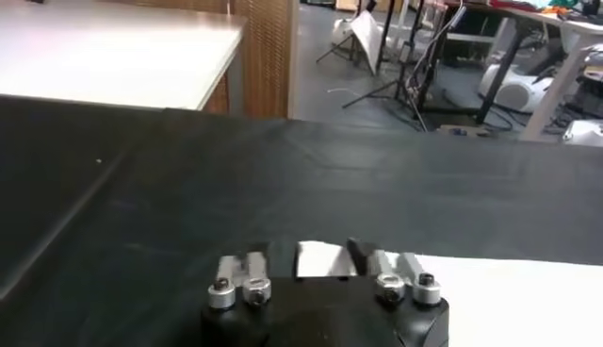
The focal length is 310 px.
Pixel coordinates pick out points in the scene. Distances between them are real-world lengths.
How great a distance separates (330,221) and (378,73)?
116.96 inches

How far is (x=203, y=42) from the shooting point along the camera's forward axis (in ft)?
2.064

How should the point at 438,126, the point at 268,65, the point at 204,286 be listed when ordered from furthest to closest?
1. the point at 438,126
2. the point at 268,65
3. the point at 204,286

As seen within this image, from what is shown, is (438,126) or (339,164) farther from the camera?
(438,126)

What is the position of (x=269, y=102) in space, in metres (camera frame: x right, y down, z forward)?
(-0.092, -0.206, 0.888)

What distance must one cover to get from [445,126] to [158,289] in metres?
2.229

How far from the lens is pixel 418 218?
26.3 centimetres

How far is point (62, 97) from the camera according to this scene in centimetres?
38.9

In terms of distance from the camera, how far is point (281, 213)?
25.4cm

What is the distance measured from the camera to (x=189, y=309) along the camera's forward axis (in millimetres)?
186

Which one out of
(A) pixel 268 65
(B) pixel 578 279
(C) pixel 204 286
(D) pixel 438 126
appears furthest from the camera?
(D) pixel 438 126

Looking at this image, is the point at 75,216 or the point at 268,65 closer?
the point at 75,216

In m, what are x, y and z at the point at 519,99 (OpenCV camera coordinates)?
(1.670, -0.574, 2.352)

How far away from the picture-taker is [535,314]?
20.1cm

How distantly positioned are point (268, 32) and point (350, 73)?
2263 millimetres

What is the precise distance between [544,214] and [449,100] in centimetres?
259.4

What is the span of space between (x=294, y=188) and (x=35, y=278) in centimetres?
19.0

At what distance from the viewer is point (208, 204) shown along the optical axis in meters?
0.255

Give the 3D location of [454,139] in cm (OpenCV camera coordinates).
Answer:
(18.5, -4.3, 37.3)

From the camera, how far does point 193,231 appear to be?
23.2cm

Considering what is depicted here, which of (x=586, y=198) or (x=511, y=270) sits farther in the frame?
(x=586, y=198)

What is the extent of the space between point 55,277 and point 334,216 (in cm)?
19.6

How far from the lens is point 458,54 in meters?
3.452
